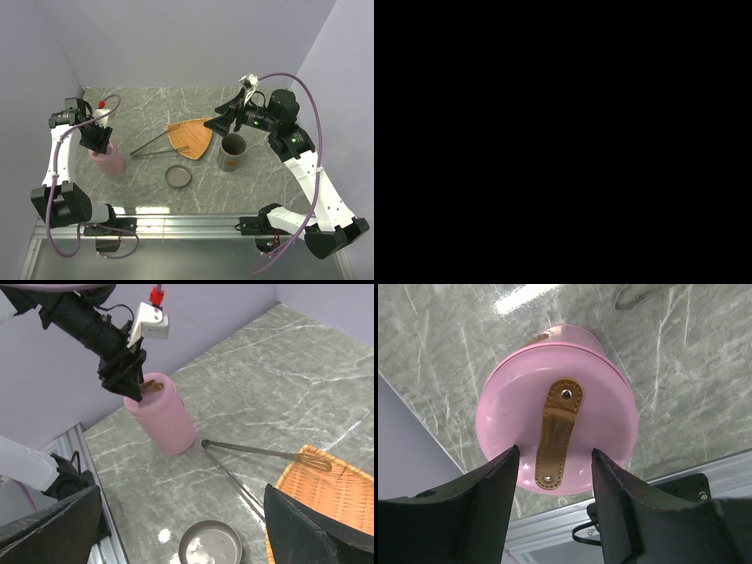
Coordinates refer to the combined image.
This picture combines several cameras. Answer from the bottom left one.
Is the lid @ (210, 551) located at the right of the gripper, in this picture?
Yes.

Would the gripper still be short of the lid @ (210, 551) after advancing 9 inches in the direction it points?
No.

